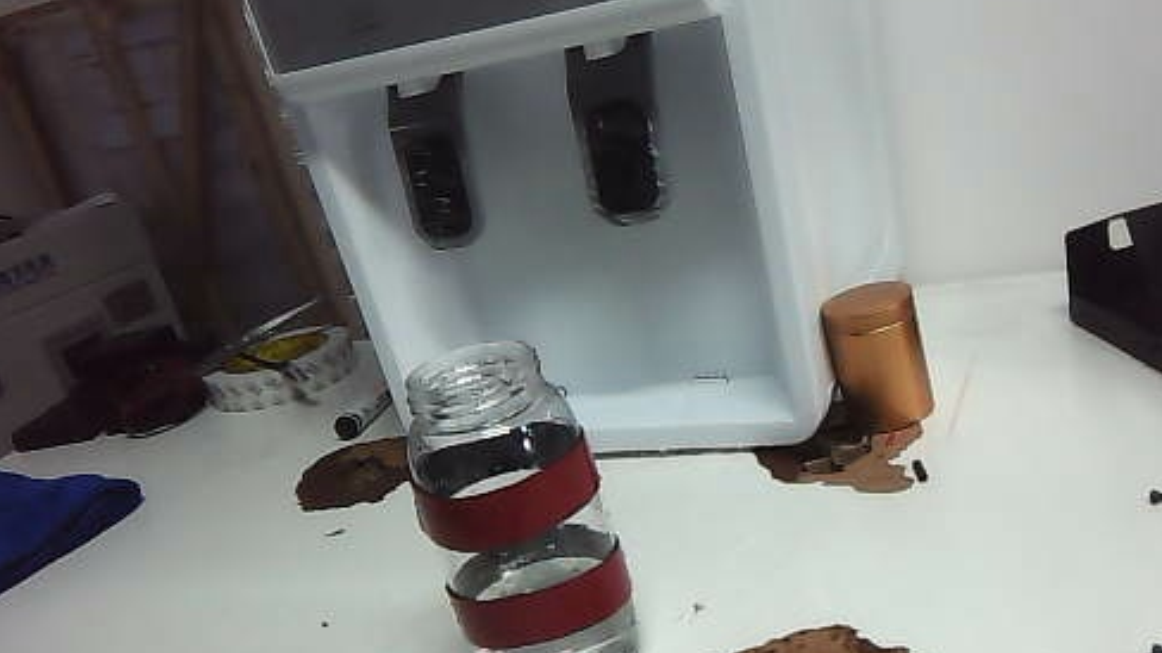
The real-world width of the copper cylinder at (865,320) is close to 45 mm.
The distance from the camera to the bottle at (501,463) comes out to 360 mm.
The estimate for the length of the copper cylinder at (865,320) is 72 mm.
